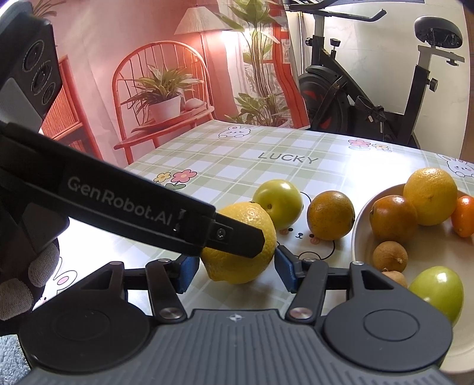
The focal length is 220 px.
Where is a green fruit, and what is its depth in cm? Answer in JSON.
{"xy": [277, 195], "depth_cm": 18.2}
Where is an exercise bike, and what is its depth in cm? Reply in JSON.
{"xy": [326, 86], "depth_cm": 95.1}
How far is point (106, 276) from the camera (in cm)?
7.3
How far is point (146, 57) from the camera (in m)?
0.659
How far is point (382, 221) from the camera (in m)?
0.139
